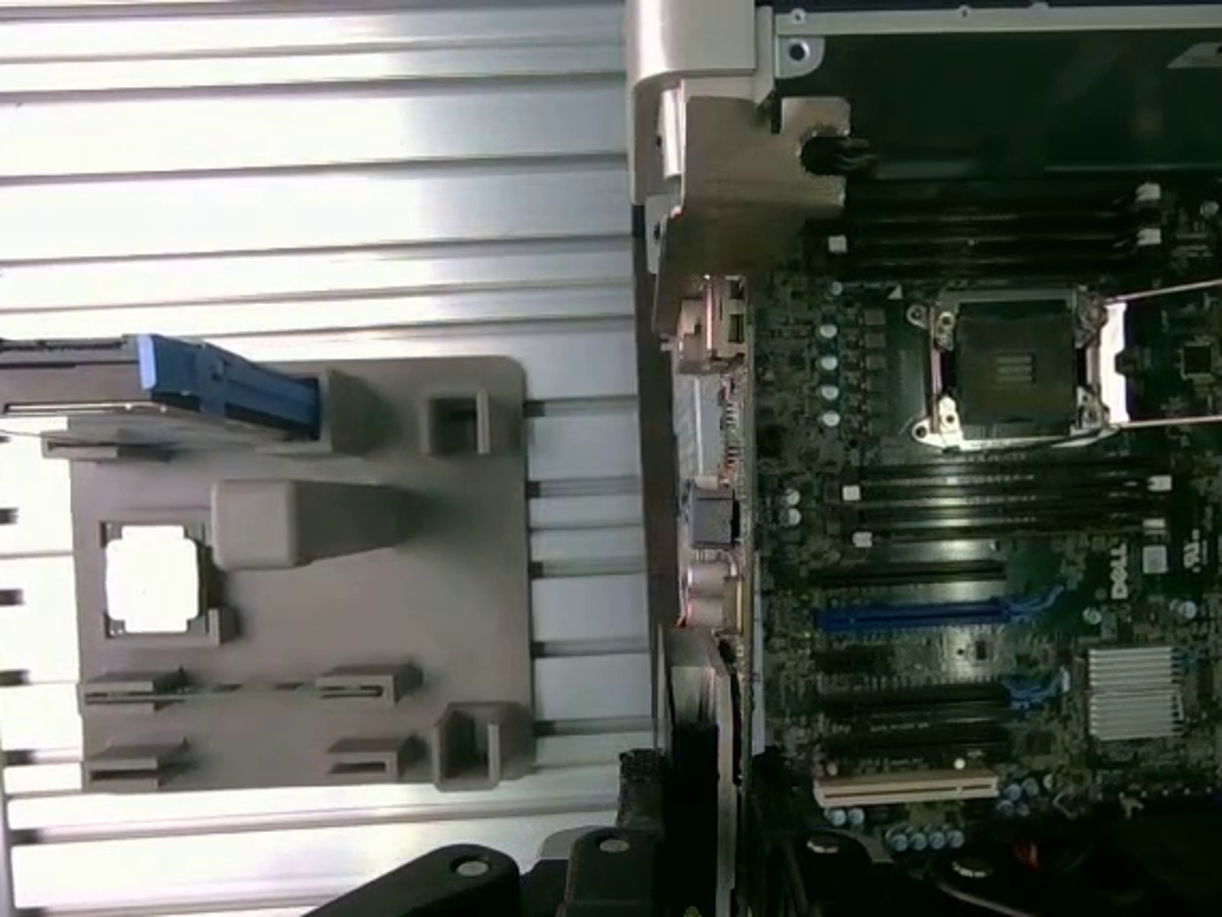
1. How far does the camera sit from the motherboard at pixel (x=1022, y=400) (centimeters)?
40.1 cm.
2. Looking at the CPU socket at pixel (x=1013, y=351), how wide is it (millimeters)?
81 mm.
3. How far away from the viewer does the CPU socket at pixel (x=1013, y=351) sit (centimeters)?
40.0 cm.
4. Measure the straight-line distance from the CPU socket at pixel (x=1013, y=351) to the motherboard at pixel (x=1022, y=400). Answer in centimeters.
2.4 cm.
